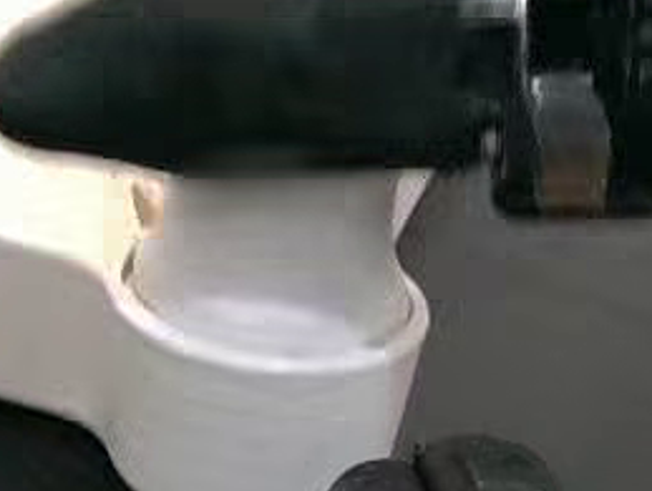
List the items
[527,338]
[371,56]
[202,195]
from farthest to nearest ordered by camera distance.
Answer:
1. [527,338]
2. [202,195]
3. [371,56]

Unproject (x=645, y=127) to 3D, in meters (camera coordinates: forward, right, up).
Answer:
(0.138, 0.043, 0.016)

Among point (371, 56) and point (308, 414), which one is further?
point (308, 414)

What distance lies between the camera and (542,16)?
13.5 centimetres

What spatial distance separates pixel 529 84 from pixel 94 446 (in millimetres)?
132

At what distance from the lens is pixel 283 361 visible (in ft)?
0.604

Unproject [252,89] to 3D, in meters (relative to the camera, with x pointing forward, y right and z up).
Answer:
(0.142, -0.010, 0.021)

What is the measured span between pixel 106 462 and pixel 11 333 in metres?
0.034

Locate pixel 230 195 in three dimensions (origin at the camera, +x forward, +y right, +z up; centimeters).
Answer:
(17.3, -1.6, 0.8)

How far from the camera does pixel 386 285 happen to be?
0.195 m

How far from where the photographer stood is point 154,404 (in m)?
0.193

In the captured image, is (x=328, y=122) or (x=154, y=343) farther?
(x=154, y=343)

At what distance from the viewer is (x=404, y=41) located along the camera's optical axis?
0.451 feet

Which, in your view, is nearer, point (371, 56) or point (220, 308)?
point (371, 56)

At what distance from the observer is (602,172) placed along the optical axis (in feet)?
0.452

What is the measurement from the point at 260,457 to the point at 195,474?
1.4cm

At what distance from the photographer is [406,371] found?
201mm

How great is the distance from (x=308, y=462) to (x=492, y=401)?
89mm

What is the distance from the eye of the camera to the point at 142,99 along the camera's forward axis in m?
0.146

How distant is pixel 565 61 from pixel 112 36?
6.2 cm

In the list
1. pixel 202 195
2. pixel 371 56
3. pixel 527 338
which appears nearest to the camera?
pixel 371 56

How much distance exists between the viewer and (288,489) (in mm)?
194

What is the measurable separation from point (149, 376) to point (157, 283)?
18 millimetres
